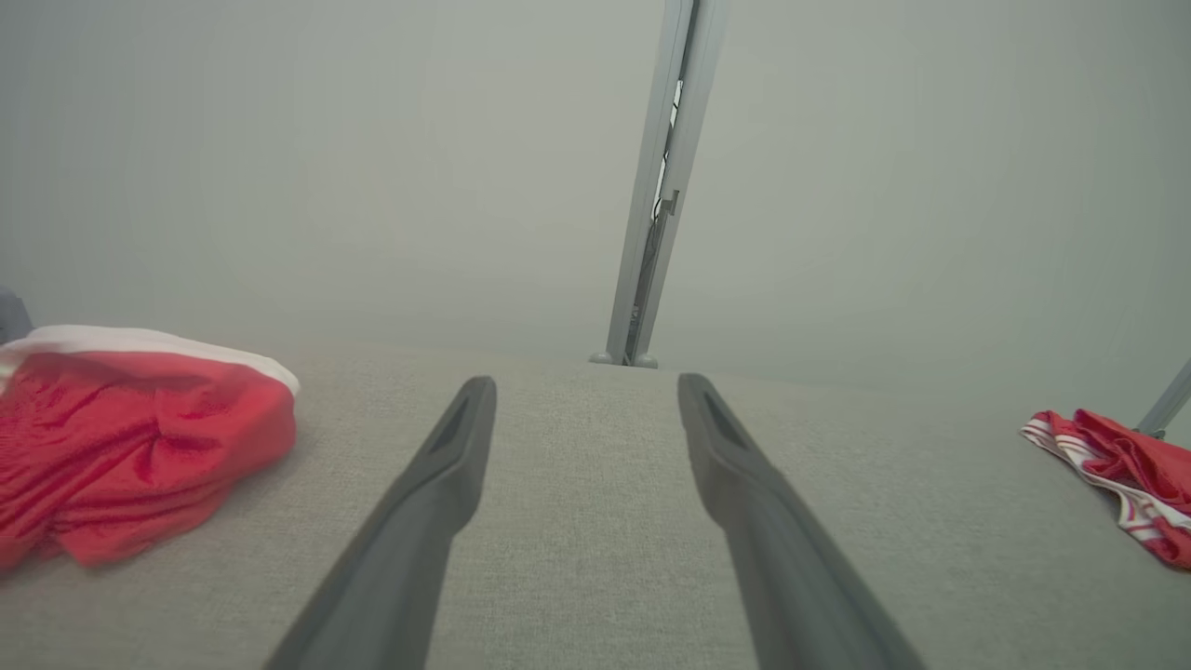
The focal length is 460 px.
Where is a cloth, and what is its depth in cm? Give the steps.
Position in the image: (146, 415)
Edge pixels: (149, 331), (149, 546)
Apparent size = 546 - 331 = 215 px
Real size ≈ 10.7 cm
Depth = focal length · real size / apparent size = 460 · 10.7 / 215 = 22.9 cm
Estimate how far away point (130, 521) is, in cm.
20.0
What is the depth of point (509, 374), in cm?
40.3
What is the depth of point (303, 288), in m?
0.68
